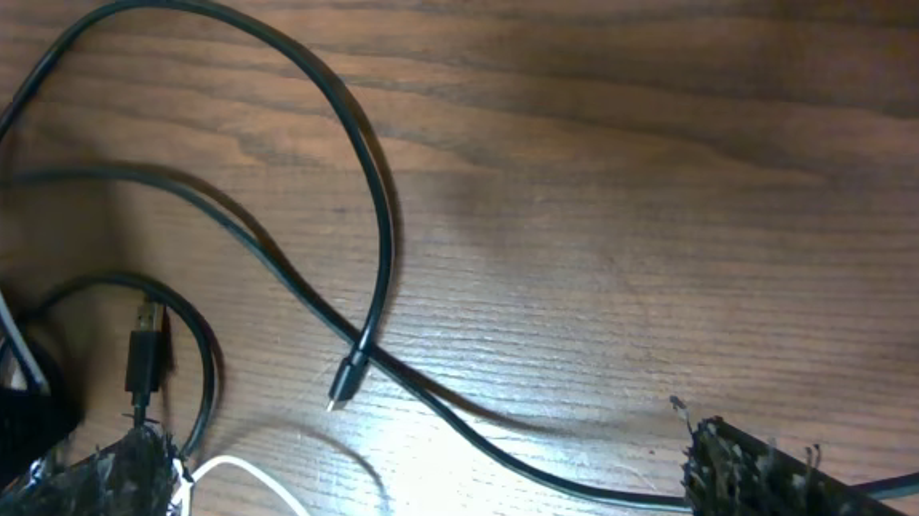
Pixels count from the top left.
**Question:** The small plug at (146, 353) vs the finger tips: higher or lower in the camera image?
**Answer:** higher

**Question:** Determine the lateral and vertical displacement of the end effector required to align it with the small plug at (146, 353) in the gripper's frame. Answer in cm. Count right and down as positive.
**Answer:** -11.9, 5.0

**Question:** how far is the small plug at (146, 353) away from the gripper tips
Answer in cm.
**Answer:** 17.6

